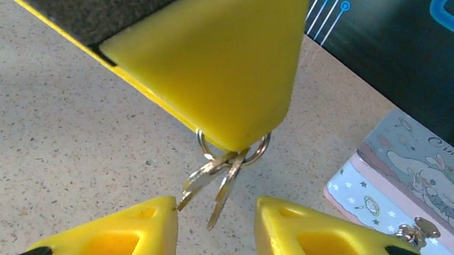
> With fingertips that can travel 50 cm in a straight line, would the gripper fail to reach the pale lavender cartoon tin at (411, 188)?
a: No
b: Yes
a: No
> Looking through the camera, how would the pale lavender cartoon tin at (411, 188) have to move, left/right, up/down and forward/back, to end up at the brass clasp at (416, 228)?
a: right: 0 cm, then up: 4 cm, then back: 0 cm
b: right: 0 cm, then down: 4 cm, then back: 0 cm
b: right: 0 cm, then down: 4 cm, then back: 0 cm
